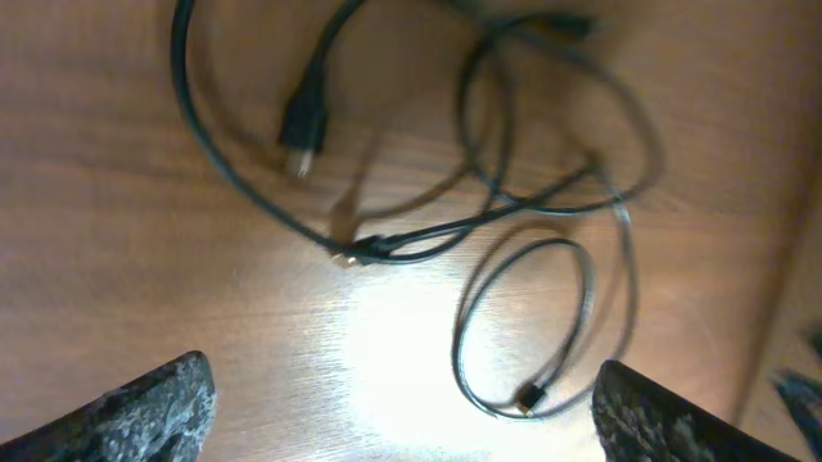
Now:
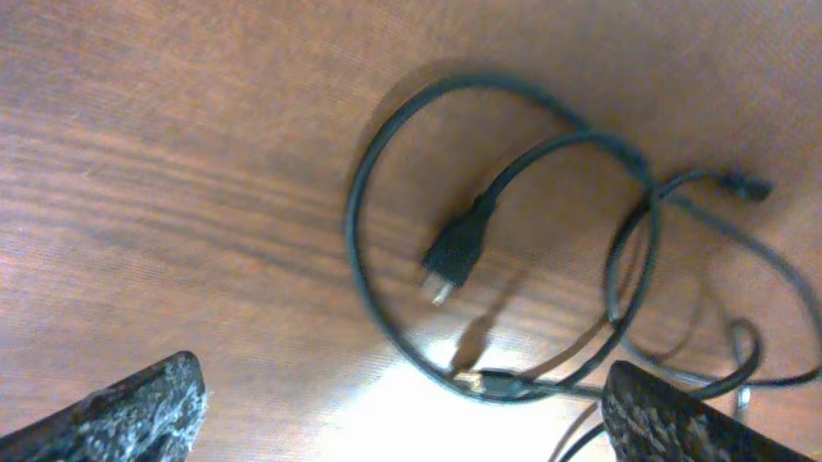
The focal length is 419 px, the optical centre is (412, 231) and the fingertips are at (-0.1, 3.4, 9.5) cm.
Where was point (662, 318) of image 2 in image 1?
[529, 166]
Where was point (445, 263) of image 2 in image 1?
[296, 133]
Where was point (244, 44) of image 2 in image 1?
out of view
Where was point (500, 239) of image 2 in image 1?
[344, 108]
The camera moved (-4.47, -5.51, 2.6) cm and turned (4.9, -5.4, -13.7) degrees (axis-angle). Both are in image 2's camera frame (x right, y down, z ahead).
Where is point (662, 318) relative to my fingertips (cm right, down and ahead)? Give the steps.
Same point in image 1: (529, 166)
Lens distortion: small
With the camera's turn undone = (529, 166) rotated by (-4.9, 5.4, 13.7) degrees = (580, 235)
Shift in y = 235 - 318 = -83 px
Pixels from centre = 235 - 231 = 4 px
Depth = (focal length * move down - pixels from centre * move ahead) / shift = (419 * (-5.51) - 4 * 2.6) / (-83) = (-2308.69 - 10.4) / (-83) = -2319.09 / (-83) = 27.9 cm
Right of the camera: about 16.8 cm
Down from the camera: about 5.9 cm
From the fingertips = (right, down, depth) - fingertips = (16.8, 5.9, 27.9) - (-0.1, 3.4, 9.5) = (16.9, 2.5, 18.4) cm
Is that point where the fingertips would close? no
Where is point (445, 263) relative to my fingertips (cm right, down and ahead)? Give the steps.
Same point in image 1: (296, 133)
Lens distortion: small
With the camera's turn undone = (296, 133) rotated by (-4.9, 5.4, 13.7) degrees = (360, 152)
Shift in y = 152 - 263 = -111 px
Pixels from centre = 152 - 231 = -79 px
Depth = (focal length * move down - pixels from centre * move ahead) / shift = (419 * (-5.51) - (-79) * 2.6) / (-111) = (-2308.69 - (-205.4)) / (-111) = -2103.29 / (-111) = 18.9 cm
Right of the camera = (x - centre x) * depth / focal length = (445 - 412) * 18.9 / 419 = 1.5 cm
Down from the camera = (y - centre y) * depth / focal length = (263 - 231) * 18.9 / 419 = 1.4 cm
From the fingertips = (right, down, depth) - fingertips = (1.5, 1.4, 18.9) - (-0.1, 3.4, 9.5) = (1.6, -2.0, 9.4) cm
Is that point where the fingertips would close? no
